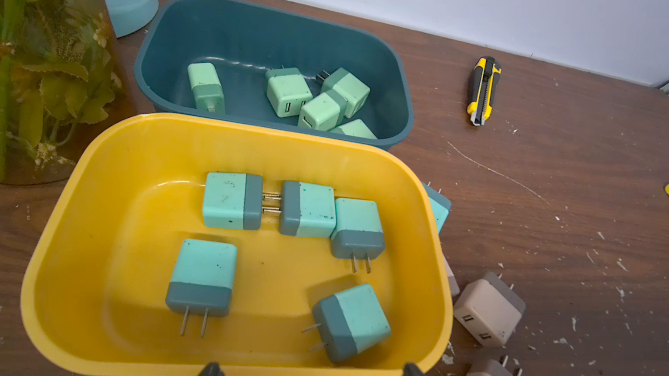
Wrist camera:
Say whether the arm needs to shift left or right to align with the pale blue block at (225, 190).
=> left
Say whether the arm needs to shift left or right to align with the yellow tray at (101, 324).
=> left
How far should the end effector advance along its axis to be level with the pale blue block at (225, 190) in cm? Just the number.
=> 15.3
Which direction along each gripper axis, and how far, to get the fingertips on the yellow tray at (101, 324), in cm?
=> left 13.7, down 6.6, forward 7.6
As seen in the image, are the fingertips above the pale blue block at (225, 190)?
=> no
